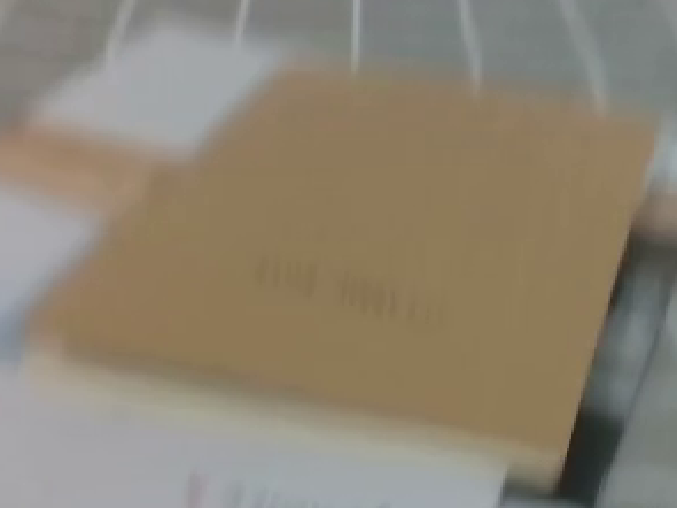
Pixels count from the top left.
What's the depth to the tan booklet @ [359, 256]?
The distance from the camera to the tan booklet @ [359, 256] is 396 mm.

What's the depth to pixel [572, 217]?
The distance from the camera to pixel [572, 217] is 421 mm.

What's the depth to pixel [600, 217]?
The distance from the camera to pixel [600, 217] is 422 mm.

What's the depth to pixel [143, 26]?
The distance from the camera to pixel [143, 26] is 568 mm.

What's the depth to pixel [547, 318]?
The distance from the camera to pixel [547, 318] is 372 mm.

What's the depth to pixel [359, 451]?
The distance from the camera to pixel [359, 451] is 334 mm.

